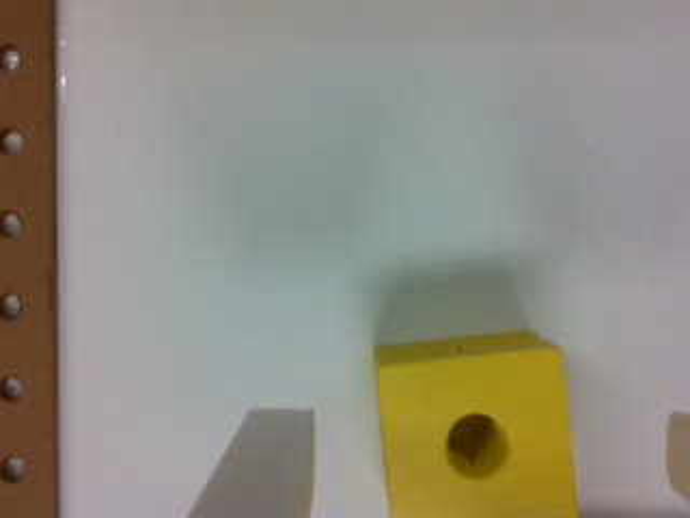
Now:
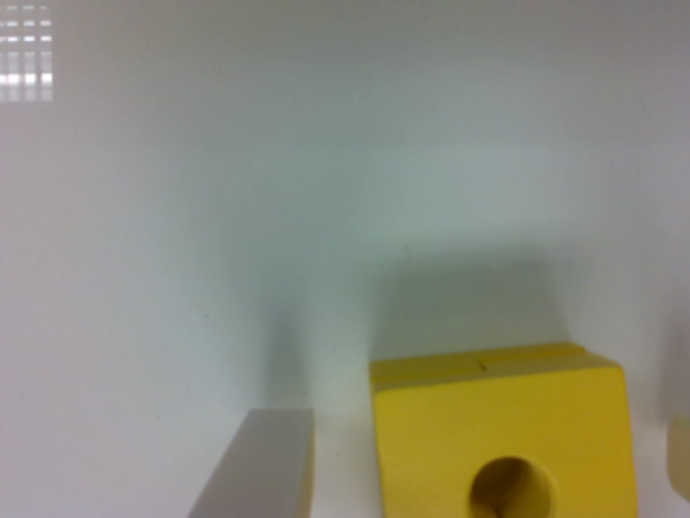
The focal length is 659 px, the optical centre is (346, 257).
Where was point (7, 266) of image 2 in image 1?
[95, 273]
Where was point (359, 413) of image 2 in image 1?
[365, 386]
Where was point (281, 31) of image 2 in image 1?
[305, 92]
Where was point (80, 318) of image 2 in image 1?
[152, 313]
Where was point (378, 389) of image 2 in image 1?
[380, 365]
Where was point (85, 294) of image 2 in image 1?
[155, 294]
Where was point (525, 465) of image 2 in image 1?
[489, 420]
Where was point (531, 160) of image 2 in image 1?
[498, 191]
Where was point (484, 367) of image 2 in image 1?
[459, 349]
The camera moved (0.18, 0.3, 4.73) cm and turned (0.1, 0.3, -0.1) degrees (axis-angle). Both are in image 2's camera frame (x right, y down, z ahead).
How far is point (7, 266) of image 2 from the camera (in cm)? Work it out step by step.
Same point in image 1: (95, 273)
Lens distortion: small
Without the rotation = (95, 273) rotated by (-0.1, -0.3, 0.1) degrees = (91, 274)
Parallax in x = 91 - 7 = 84 px
Pixels from centre = 91 - 346 = -255 px
Depth = (focal length · move right - pixels from centre · move ahead) / parallax = (659 · 0.18 - (-255) · 4.73) / 84 = (118.62 - (-1206.15)) / 84 = 1324.77 / 84 = 15.8 cm
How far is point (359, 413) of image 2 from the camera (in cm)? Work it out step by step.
Same point in image 1: (365, 386)
Lens distortion: small
Without the rotation = (365, 386) rotated by (-0.1, -0.3, 0.1) degrees = (361, 387)
Parallax in y = 387 - 413 = -26 px
Pixels from centre = 387 - 257 = 130 px
Depth = (focal length · move down - pixels from centre · move ahead) / parallax = (659 · 0.3 - 130 · 4.73) / (-26) = (197.7 - 614.9) / (-26) = -417.2 / (-26) = 16.0 cm
